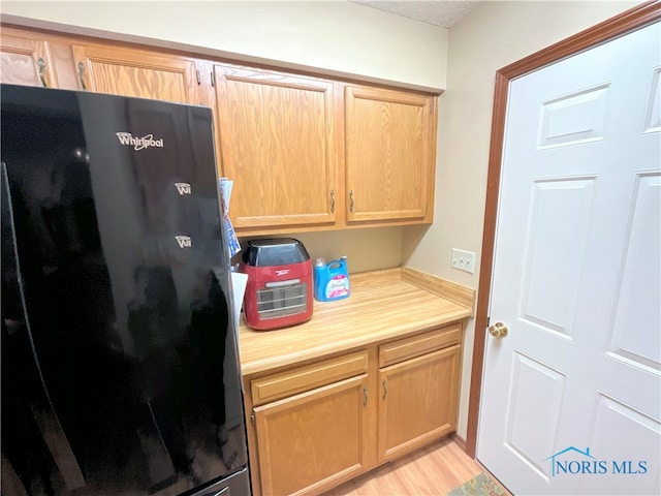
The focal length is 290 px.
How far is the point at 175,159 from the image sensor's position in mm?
677

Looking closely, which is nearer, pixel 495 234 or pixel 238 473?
pixel 238 473

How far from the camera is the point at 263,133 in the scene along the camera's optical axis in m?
1.24

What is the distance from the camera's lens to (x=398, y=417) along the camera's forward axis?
1.46m

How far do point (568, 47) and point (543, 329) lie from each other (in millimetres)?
1066

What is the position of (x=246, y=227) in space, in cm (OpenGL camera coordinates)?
(-38, 9, -128)

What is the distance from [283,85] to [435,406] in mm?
1778

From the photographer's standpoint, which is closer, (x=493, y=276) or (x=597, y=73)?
(x=597, y=73)

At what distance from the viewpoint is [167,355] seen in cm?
73

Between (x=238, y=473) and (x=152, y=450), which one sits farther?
(x=238, y=473)

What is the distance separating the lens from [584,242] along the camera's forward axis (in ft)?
3.41

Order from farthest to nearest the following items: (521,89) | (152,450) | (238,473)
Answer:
(521,89), (238,473), (152,450)

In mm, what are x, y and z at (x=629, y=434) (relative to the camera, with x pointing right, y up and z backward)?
(1030, -642, -988)

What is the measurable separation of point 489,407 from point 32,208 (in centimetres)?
192

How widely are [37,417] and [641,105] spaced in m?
1.80

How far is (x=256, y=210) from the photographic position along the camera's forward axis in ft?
4.19

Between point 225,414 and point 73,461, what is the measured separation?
1.12 feet

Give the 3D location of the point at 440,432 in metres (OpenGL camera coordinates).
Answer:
(0.62, -1.04, -1.62)

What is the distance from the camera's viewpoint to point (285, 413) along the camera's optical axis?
46.4 inches

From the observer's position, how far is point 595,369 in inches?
41.5

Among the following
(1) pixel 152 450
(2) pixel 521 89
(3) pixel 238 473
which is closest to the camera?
(1) pixel 152 450

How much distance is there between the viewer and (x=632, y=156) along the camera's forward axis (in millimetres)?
899

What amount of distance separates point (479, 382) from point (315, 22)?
6.19 ft
